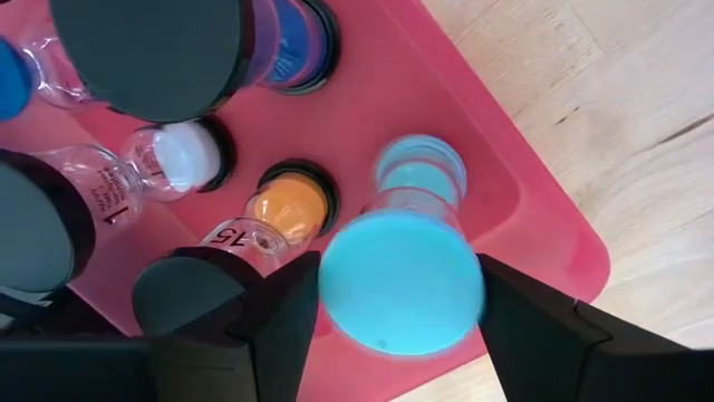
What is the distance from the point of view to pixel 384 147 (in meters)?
0.182

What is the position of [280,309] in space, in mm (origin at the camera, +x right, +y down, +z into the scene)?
(-16, 21, 70)

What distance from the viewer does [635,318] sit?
200 mm

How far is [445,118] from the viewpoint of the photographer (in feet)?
0.569

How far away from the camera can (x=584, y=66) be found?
0.515 ft

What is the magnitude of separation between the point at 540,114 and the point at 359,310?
0.131m

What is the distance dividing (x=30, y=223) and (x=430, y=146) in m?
0.146

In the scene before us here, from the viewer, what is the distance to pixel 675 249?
0.182m

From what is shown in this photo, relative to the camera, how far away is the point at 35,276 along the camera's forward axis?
4.42 inches

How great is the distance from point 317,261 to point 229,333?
0.129 ft

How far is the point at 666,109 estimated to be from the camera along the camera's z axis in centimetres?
15.9

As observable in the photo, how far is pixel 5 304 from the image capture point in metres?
0.185

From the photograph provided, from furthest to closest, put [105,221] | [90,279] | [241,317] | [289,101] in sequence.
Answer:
[90,279], [289,101], [105,221], [241,317]

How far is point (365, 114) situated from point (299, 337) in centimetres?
12.1

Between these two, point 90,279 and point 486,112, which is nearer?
point 486,112

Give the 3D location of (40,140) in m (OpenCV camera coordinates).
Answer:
(-0.190, -0.038, 0.212)

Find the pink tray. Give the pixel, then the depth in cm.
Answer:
[469,145], 17.7 cm
